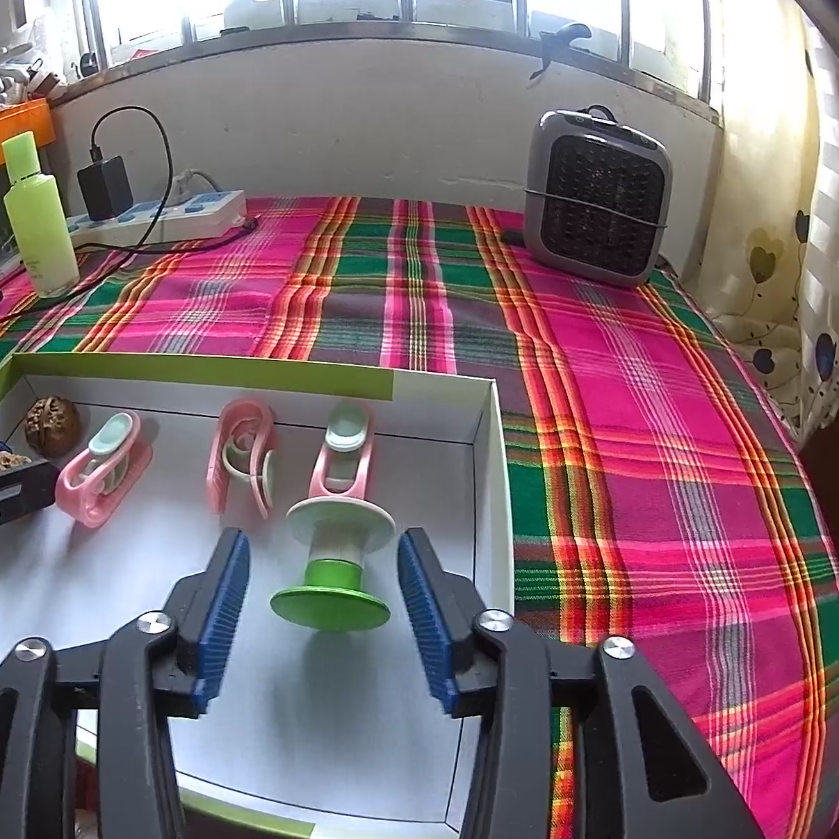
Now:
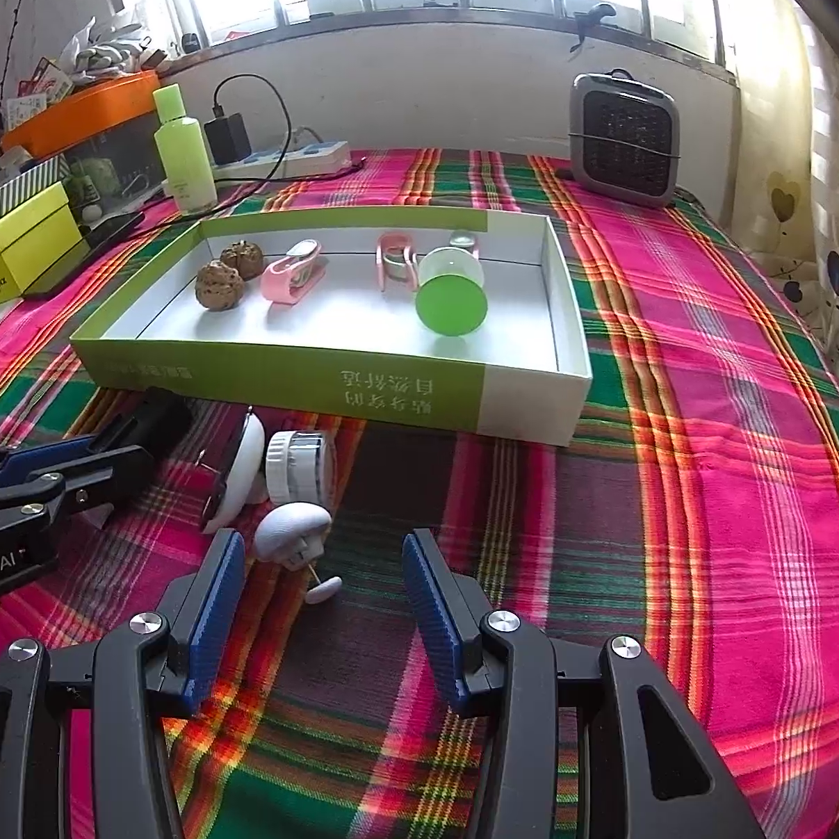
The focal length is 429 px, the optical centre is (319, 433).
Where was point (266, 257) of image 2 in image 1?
[91, 409]
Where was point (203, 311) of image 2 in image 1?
hidden
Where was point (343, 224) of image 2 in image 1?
[177, 379]
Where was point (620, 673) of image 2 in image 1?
on the gripper
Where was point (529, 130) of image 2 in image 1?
[470, 171]
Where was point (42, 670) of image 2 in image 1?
on the gripper
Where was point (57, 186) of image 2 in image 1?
out of view
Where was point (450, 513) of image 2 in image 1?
out of view
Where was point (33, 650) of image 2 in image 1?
on the gripper
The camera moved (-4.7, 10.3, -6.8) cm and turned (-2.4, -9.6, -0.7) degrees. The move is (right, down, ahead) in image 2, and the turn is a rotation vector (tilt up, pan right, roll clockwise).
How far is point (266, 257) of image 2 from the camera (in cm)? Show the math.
Match in image 1: (91, 409)
Lens distortion: too large to triangulate
Depth by eye ≈ 28.7 cm
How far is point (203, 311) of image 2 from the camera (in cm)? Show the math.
Match in image 1: hidden, so can't triangulate
Depth by eye ≈ 25.4 cm
